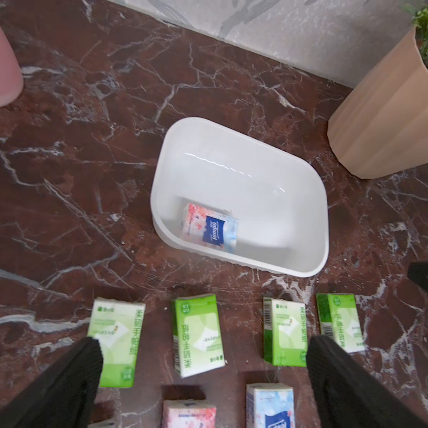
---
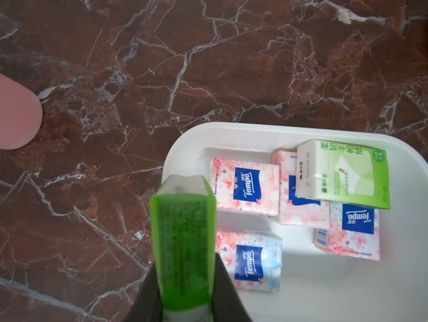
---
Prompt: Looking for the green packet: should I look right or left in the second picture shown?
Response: right

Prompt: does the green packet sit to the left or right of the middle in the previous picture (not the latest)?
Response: left

